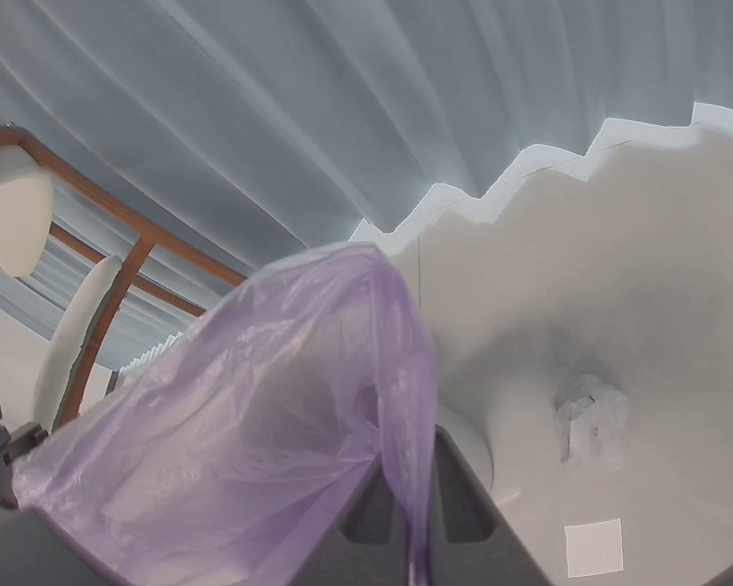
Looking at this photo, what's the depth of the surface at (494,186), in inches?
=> 20.5
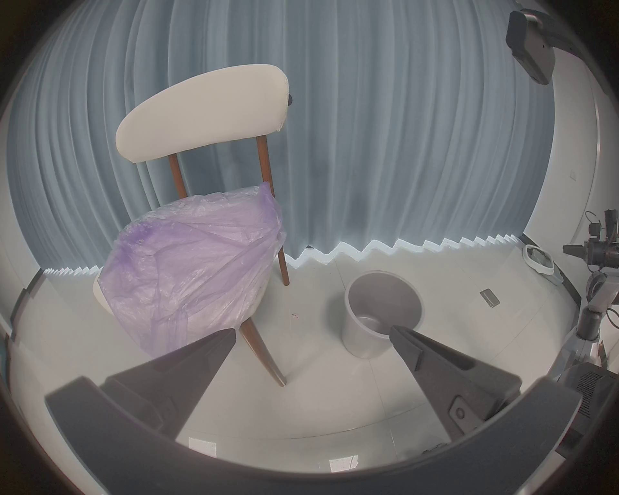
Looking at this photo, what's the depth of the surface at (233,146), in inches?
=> 20.5
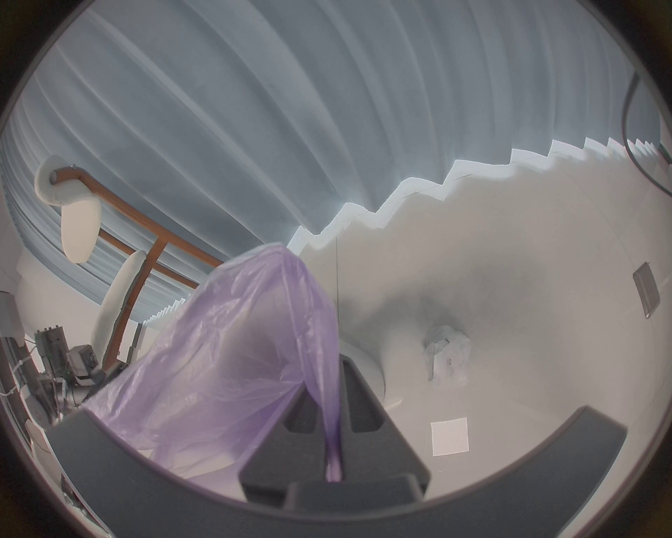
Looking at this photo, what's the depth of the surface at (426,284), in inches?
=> 14.6
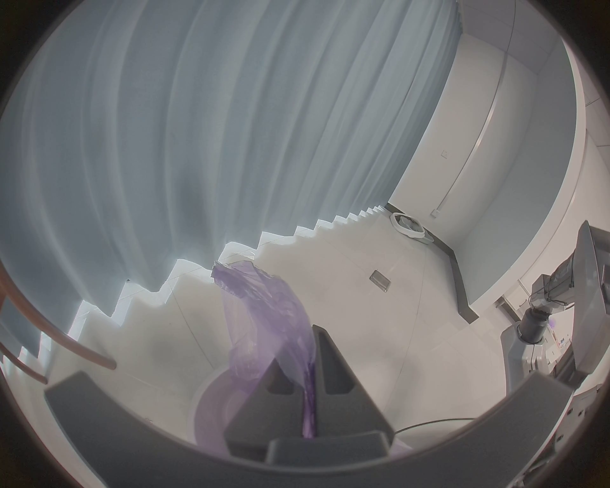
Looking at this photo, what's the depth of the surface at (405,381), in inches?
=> 16.9
